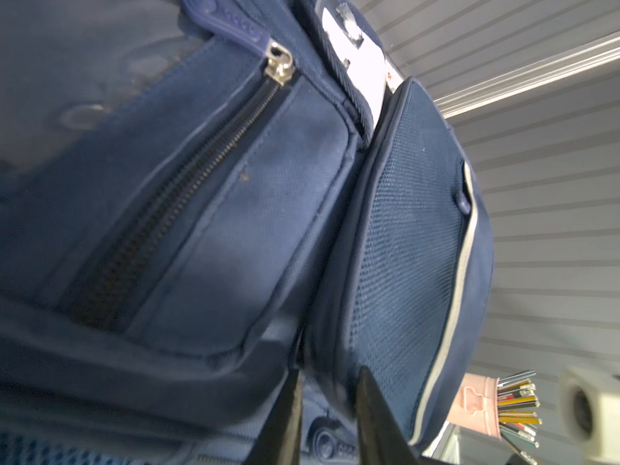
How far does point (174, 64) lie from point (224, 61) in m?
0.016

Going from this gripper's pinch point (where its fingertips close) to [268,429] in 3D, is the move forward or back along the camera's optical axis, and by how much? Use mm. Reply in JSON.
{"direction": "back", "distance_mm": 27}

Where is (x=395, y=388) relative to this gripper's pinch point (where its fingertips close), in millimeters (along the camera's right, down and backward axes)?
(33, 16, -23)

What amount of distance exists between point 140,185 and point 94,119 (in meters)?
0.020

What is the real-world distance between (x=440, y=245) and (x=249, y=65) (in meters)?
0.139

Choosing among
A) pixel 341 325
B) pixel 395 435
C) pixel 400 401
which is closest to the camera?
pixel 395 435

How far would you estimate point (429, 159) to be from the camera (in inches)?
6.82

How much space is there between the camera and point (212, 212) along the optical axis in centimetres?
7.3

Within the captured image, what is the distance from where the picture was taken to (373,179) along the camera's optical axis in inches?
4.42

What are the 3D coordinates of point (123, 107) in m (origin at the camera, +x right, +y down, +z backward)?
(-0.048, -0.030, -0.072)

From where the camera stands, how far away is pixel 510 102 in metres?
0.568

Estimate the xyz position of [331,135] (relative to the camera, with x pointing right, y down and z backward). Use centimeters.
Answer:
(1.0, -3.7, -10.7)

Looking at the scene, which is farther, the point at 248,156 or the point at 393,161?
the point at 393,161

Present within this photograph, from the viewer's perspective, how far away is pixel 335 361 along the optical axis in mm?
82

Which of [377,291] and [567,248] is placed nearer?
[377,291]

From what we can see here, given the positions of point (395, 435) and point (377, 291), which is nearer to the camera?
point (395, 435)

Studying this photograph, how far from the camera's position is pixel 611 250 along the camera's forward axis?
456 millimetres

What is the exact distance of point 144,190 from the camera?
0.068m

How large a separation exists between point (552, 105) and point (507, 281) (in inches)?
14.48

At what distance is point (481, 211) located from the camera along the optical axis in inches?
8.41

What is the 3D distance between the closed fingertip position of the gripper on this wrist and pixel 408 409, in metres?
0.064

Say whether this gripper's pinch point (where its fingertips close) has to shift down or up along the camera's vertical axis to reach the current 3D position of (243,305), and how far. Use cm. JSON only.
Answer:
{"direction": "up", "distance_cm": 3.0}

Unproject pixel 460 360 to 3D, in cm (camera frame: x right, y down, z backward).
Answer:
(10.2, 8.1, -16.9)

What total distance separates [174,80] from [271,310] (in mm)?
71

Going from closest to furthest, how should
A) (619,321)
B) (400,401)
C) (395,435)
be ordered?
(395,435), (400,401), (619,321)

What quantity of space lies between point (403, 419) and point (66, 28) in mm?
179

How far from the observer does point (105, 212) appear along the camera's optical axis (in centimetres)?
6.4
